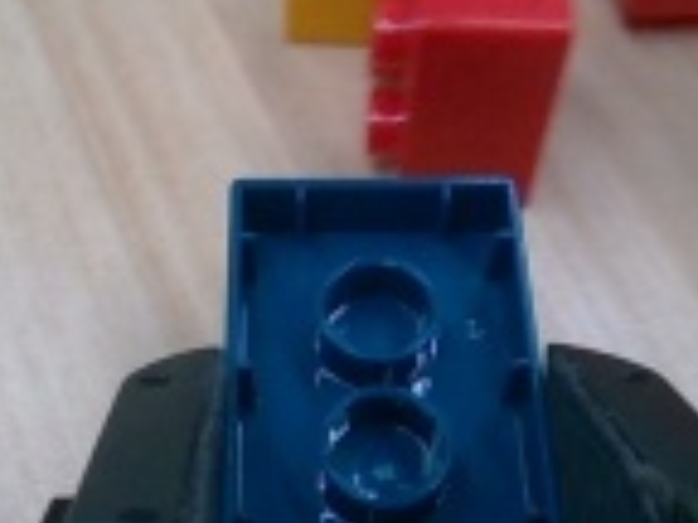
closer to camera: the blue brick at (380,481) or the spot at pixel (482,113)?
blue brick at (380,481)

Estimate depth: the spot at pixel (12,16). Measure in metres.
0.172

Depth estimate for the spot at pixel (690,36), please. Measure in metres.
0.175

Is the spot at pixel (511,196) located more distant from the camera compared to the spot at pixel (593,259)? (Y/N)
N.

Work out how far the blue brick at (380,481) is from the spot at pixel (690,36). Measure in metres.
0.116

